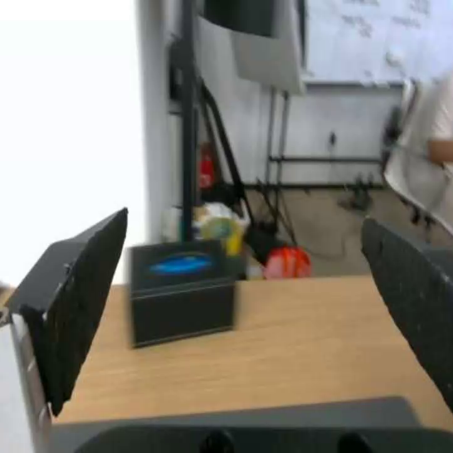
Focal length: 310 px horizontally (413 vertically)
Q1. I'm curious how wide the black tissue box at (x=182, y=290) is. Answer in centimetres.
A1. Maybe 19.3 cm.

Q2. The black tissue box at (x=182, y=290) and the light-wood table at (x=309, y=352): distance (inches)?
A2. They're about 10.2 in apart.

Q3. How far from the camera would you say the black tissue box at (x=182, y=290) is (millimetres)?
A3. The black tissue box at (x=182, y=290) sits about 551 mm away.

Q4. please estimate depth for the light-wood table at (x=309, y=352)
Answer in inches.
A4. That's 23.0 in.

